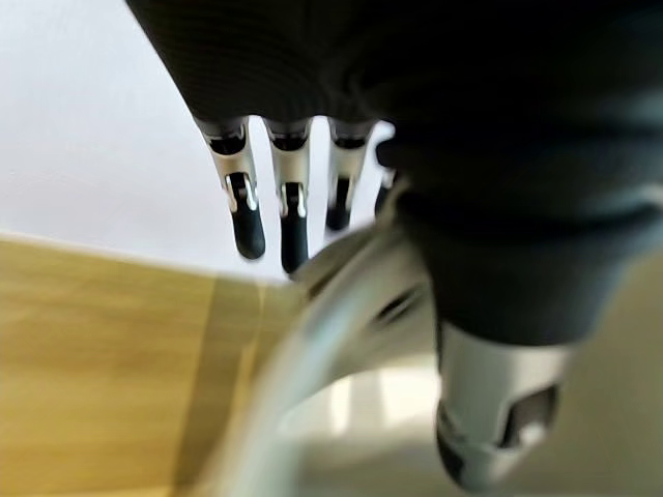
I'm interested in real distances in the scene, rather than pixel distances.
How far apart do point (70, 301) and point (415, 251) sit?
123 mm

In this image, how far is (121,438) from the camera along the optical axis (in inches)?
3.88

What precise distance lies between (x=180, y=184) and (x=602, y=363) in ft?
0.621

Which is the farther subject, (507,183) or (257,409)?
(257,409)

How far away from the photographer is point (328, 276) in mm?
88

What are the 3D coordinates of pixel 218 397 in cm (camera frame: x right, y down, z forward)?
(-4.4, 4.7, 11.8)

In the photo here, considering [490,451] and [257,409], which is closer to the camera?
[490,451]

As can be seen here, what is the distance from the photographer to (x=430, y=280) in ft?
0.230

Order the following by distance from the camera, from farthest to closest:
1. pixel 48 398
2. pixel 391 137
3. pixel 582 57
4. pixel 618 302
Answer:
pixel 618 302 > pixel 48 398 > pixel 391 137 > pixel 582 57

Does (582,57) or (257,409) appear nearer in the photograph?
(582,57)

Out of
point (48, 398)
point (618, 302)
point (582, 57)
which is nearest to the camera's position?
point (582, 57)

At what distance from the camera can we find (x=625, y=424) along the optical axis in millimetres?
100

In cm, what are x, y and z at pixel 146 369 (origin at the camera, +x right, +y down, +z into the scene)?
(-6.9, 3.7, 11.7)

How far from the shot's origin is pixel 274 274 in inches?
6.20

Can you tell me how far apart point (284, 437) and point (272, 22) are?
0.377 feet

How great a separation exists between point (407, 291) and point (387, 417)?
0.071m

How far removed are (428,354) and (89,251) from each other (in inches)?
5.19

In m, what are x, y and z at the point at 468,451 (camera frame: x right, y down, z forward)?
(0.034, 0.048, 0.084)

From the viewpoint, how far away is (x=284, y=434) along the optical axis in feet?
0.365

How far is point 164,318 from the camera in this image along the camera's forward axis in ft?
0.420

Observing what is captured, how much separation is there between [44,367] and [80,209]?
0.192 feet

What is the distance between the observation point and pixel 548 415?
0.275 ft

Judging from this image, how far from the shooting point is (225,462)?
10.7cm
